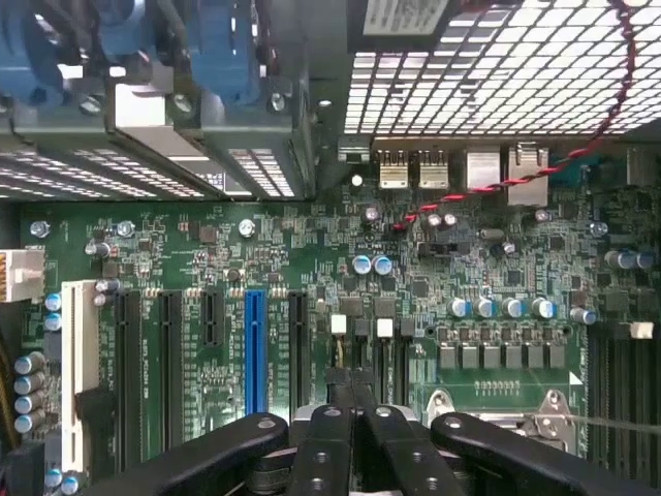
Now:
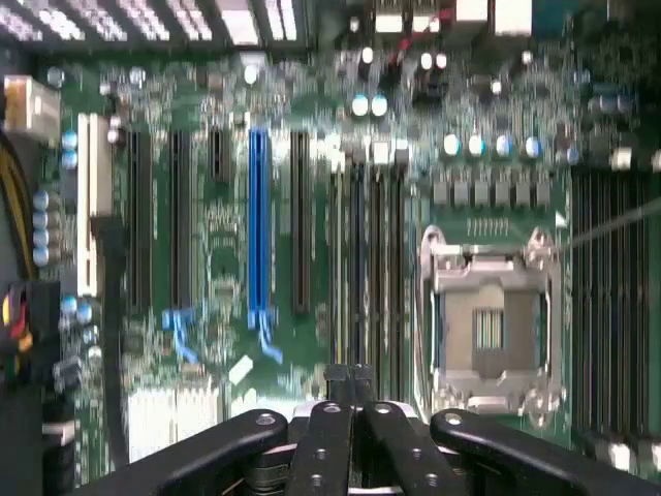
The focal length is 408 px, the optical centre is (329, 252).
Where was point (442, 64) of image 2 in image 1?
[451, 221]
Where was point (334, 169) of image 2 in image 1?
[334, 331]
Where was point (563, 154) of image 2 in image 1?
[578, 311]
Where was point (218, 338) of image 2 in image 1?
out of view
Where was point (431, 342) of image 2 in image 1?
out of view
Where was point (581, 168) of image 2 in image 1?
[598, 332]
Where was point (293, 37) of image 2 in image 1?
[291, 194]
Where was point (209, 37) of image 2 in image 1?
[201, 195]
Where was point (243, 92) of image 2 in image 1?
[238, 245]
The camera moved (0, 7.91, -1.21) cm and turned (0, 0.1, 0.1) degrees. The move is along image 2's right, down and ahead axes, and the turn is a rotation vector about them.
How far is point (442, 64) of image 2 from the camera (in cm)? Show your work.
Match in image 1: (451, 221)
Lens distortion: small
With the camera's turn undone = (451, 221) rotated by (0, -0.1, -0.1) degrees = (450, 221)
Disparity in y = 221 - 64 = 157 px
Pixels from centre = 221 - 252 = -31 px
Depth = (focal length * move down - pixels from centre * move ahead) / disparity = (408 * 7.91 - (-31) * (-1.21)) / 157 = (3227.28 - 37.51) / 157 = 3189.77 / 157 = 20.3 cm
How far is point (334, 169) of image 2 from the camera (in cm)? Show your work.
Match in image 1: (334, 331)
Lens distortion: small
With the camera's turn undone = (334, 331) rotated by (0, -0.1, -0.1) degrees = (333, 331)
Disparity in y = 331 - 169 = 162 px
Pixels from centre = 331 - 252 = 79 px
Depth = (focal length * move down - pixels from centre * move ahead) / disparity = (408 * 7.91 - 79 * (-1.21)) / 162 = (3227.28 - (-95.59)) / 162 = 3322.87 / 162 = 20.5 cm
